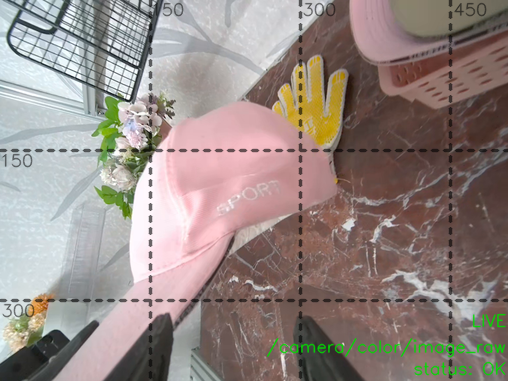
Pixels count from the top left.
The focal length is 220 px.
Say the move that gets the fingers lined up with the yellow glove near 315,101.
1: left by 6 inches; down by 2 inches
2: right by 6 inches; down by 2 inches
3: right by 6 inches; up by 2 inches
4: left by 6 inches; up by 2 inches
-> 3
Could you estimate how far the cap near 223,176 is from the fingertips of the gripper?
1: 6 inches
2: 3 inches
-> 2
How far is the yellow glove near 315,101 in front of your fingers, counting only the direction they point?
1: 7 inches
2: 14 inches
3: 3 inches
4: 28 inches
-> 2
